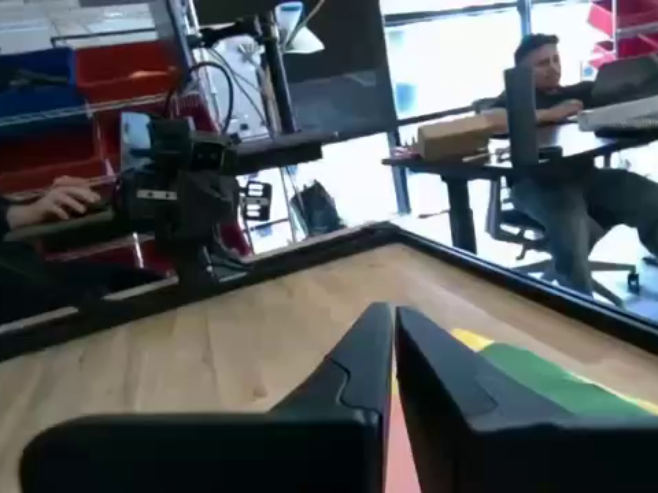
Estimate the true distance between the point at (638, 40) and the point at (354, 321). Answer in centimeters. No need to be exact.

approximately 396 cm

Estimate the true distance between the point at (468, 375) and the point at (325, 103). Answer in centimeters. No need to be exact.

approximately 393 cm

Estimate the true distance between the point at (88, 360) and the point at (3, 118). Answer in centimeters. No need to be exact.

approximately 254 cm

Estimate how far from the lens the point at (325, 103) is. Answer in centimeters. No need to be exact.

approximately 380 cm

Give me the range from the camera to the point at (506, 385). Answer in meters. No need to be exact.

approximately 0.06 m

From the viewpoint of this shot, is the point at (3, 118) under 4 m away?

yes

